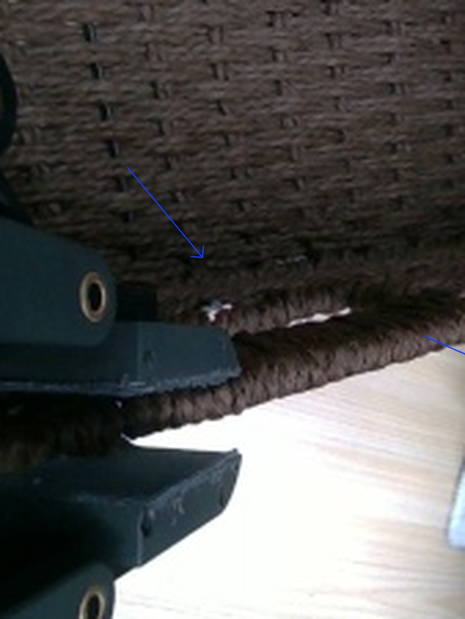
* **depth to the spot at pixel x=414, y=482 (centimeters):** 28.9
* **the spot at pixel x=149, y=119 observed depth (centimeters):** 21.3
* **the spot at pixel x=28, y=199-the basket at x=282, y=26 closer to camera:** spot at pixel x=28, y=199
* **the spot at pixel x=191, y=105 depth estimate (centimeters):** 21.9
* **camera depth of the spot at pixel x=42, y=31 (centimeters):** 19.6
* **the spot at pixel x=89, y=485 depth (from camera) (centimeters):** 7.8
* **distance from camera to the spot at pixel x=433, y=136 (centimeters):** 26.1
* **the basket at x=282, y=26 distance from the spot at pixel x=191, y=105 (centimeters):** 4.9
